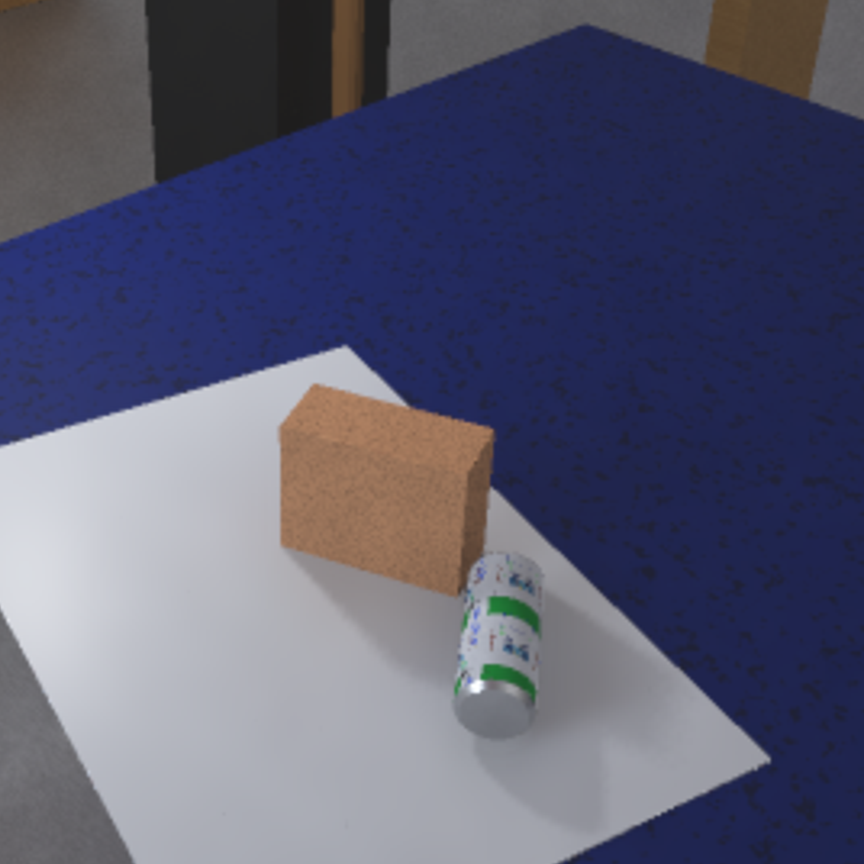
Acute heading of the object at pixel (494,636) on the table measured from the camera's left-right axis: 84°
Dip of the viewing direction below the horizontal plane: 36°
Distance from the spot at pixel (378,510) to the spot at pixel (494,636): 0.14 m
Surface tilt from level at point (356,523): 90°
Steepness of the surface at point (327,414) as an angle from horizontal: 0°
